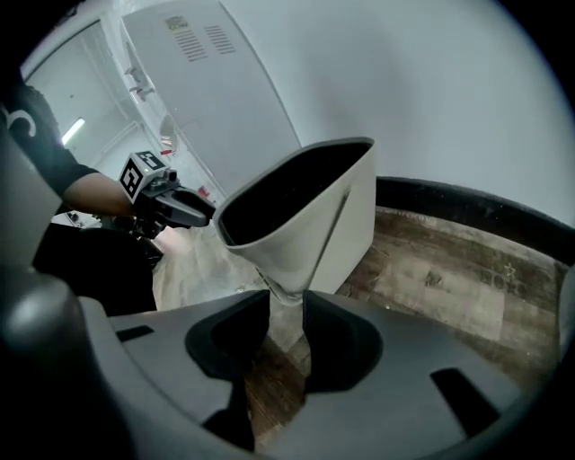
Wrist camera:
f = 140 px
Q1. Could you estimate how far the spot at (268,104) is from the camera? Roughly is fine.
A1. 30 cm

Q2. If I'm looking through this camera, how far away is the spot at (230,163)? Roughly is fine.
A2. 30 cm

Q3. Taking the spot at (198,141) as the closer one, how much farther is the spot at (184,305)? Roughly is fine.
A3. 18 cm

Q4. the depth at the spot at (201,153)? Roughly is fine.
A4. 25 cm

